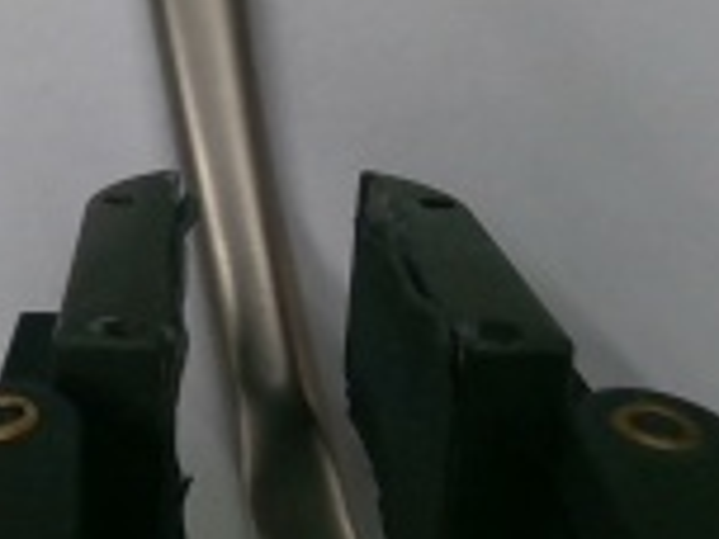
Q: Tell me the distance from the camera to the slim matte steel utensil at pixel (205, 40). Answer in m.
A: 0.129 metres
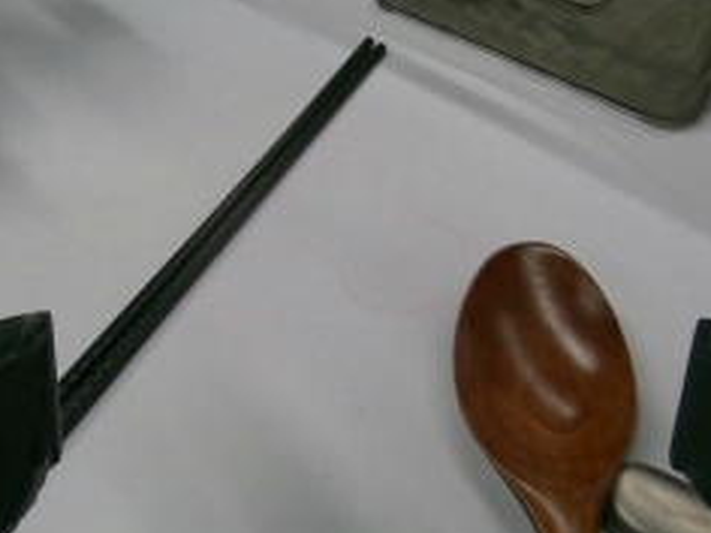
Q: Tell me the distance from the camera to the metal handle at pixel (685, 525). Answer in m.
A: 0.142 metres
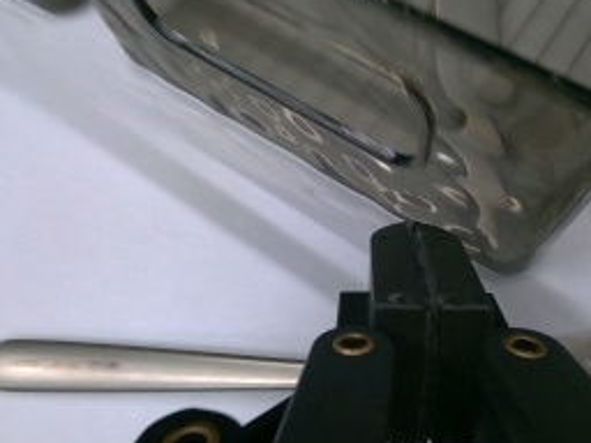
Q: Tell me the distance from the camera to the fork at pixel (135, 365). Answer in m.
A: 0.137 metres
